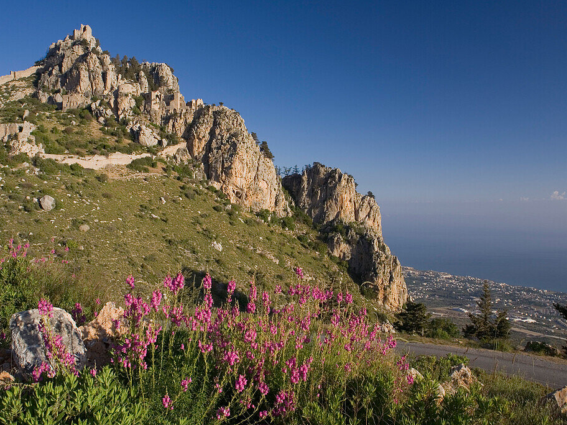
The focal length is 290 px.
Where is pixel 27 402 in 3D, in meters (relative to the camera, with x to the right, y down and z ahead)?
(-1.64, 1.22, 1.87)

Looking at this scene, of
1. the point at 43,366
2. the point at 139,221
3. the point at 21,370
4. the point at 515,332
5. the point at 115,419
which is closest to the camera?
the point at 115,419

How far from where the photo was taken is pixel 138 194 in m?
30.3

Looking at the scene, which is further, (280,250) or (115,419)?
(280,250)

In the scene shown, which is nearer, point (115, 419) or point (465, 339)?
point (115, 419)

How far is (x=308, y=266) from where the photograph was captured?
37.3 metres

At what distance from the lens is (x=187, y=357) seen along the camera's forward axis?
2.96 m

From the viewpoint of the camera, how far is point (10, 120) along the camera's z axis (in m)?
33.1

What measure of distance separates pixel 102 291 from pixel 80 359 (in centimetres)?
387

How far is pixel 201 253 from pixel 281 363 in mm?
24991

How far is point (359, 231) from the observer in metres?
49.2

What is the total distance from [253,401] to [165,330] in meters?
1.23

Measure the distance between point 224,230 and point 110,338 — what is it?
30.2 meters

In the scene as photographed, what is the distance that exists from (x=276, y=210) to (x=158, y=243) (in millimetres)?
25657

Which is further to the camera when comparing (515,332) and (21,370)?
(515,332)

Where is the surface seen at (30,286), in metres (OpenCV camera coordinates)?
(-4.39, 1.28, 5.06)

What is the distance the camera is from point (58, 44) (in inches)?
2157

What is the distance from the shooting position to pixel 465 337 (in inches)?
836

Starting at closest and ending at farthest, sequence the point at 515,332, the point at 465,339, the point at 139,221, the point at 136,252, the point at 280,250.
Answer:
the point at 465,339 < the point at 136,252 < the point at 139,221 < the point at 280,250 < the point at 515,332

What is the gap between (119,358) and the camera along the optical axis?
2.77 meters

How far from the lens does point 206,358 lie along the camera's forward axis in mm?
3158

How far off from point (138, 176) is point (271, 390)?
35204mm

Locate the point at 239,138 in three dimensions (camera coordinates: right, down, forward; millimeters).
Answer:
(-6689, -11239, 44398)
